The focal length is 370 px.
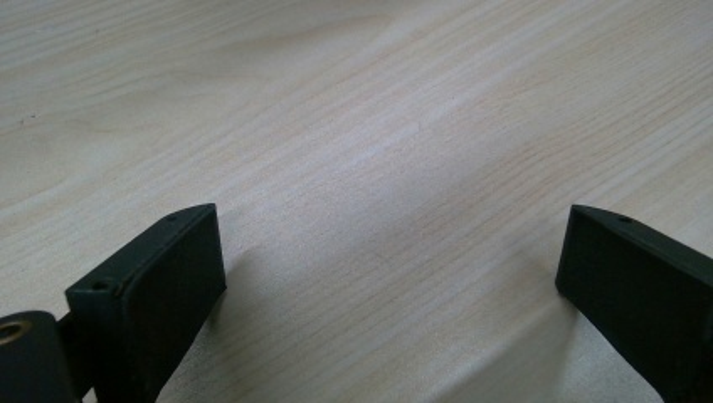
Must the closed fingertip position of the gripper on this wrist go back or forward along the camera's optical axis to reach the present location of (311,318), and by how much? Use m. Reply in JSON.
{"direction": "back", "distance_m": 0.017}

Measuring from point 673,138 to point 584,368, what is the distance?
3.34 inches

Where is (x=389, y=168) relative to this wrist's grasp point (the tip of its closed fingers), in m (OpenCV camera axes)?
(0.001, -0.018, 0.002)

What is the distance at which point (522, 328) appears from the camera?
95 millimetres

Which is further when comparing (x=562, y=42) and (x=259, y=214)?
(x=562, y=42)

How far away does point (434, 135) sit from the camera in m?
0.121

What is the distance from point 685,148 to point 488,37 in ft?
0.251

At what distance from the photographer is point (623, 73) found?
133 mm

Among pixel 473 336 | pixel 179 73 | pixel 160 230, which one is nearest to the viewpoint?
pixel 160 230

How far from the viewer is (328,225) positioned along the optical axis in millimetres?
108

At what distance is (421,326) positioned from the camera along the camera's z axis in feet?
0.312

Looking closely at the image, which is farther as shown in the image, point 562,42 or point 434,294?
point 562,42

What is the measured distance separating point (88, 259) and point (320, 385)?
0.075m

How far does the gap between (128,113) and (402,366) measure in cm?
12.1

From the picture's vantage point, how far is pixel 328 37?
0.141 meters

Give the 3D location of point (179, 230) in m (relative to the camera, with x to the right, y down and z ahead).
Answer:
(-0.035, 0.006, 0.071)

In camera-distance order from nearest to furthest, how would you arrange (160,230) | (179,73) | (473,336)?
(160,230), (473,336), (179,73)

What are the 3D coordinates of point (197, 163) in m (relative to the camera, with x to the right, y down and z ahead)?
(-0.051, -0.012, 0.117)

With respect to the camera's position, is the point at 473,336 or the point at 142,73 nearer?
the point at 473,336

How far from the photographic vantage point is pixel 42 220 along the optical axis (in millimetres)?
108

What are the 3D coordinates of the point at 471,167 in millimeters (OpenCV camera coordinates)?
(36, -11, 116)

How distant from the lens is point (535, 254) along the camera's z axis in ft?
0.339

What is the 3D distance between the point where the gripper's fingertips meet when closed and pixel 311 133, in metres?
0.040

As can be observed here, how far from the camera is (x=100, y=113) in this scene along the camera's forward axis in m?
0.125

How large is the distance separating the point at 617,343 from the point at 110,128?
0.508ft

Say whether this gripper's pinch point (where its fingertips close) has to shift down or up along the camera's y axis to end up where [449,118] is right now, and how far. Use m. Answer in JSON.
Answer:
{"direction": "up", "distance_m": 0.036}
